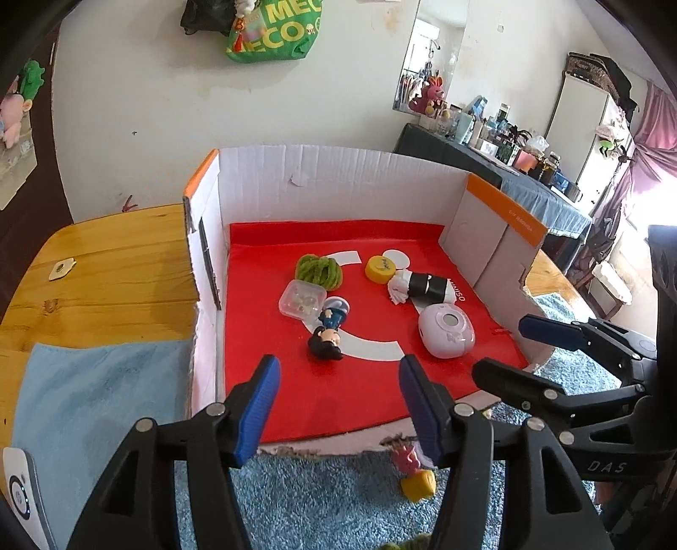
Where in the image can you see the white cardboard box? Write "null" for anything that's not in the picture. (330, 182)
Find the yellow cap. Give the pixel, then the depth in cm. Write "null" for anything that's not in the picture. (381, 268), 25.0 centimetres
Tell me the distance from the camera to the green yarn ball located at (320, 271). Write "null" for anything that's not in the picture. about 21.2 centimetres
